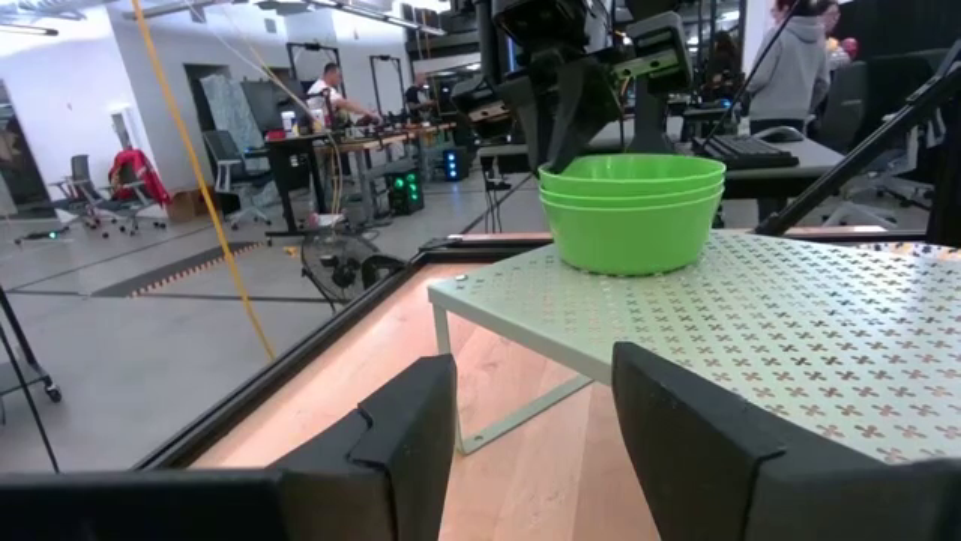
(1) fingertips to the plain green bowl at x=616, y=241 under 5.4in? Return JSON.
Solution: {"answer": false}
